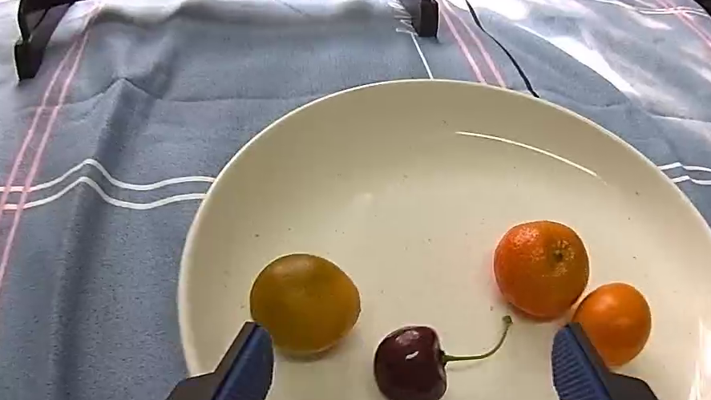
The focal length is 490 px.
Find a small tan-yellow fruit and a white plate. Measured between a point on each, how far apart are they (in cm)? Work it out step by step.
Small tan-yellow fruit: pixel (303, 297), depth: about 16.8 cm
White plate: pixel (401, 182), depth: about 25.6 cm
Difference across the image: about 5.5 cm
Depth difference = 25.6 - 16.8 = 8.8 cm
Total distance = sqrt(difference across the image^2 + depth difference^2) = sqrt(5.5^2 + 8.8^2) = 10.4 cm
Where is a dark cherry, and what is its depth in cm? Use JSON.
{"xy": [410, 359], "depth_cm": 16.7}
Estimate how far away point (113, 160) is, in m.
0.23
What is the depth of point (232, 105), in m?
0.30
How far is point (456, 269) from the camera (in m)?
0.23
